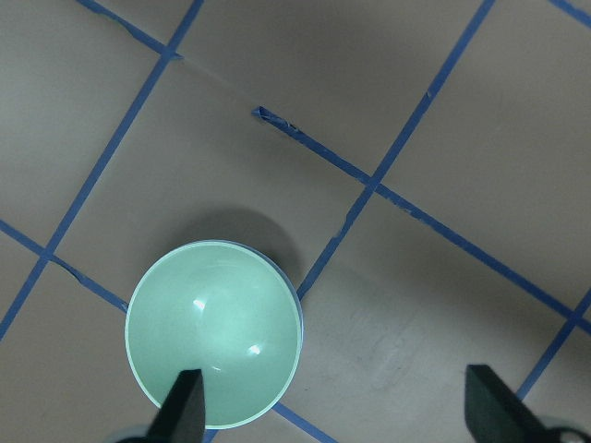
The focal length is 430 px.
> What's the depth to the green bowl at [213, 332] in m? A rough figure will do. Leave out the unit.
0.42
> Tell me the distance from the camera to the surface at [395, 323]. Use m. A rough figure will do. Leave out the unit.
0.42
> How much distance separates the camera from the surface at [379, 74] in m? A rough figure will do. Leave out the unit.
0.41
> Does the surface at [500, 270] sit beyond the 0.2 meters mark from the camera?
yes
